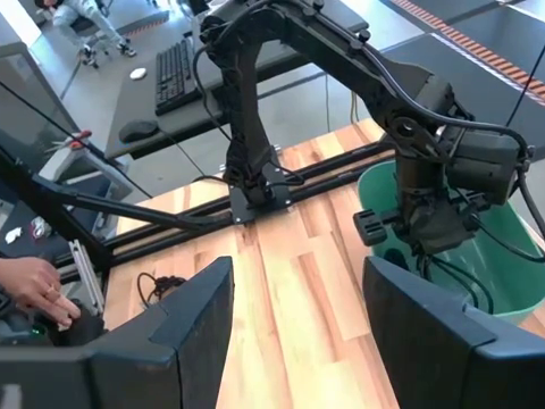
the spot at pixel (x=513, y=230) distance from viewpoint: 0.491 m.
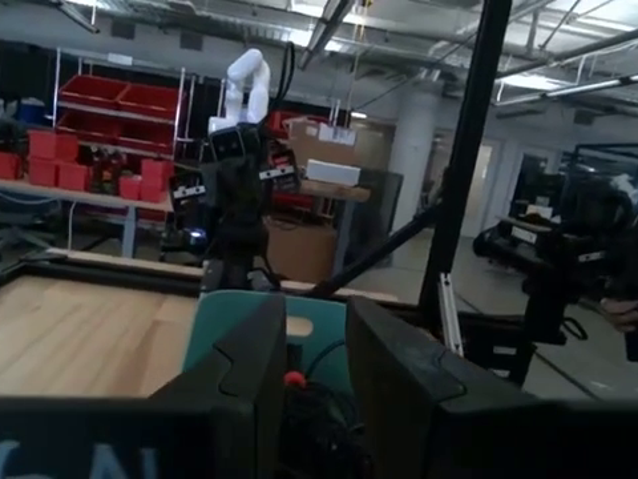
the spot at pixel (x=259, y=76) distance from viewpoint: 2.317 m.
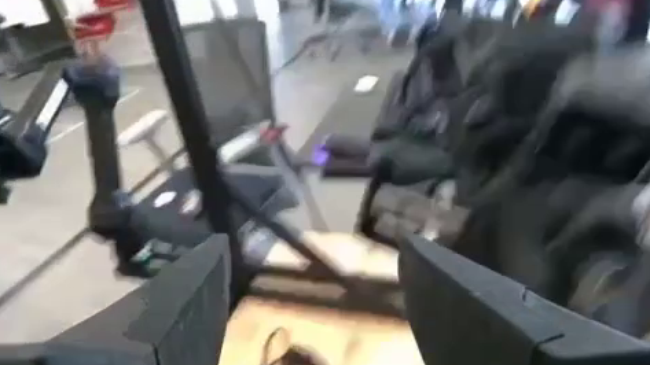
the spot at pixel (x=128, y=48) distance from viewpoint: 5.411 m.
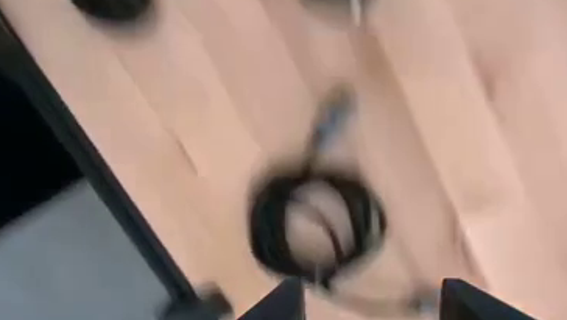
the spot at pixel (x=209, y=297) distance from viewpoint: 0.378 m.
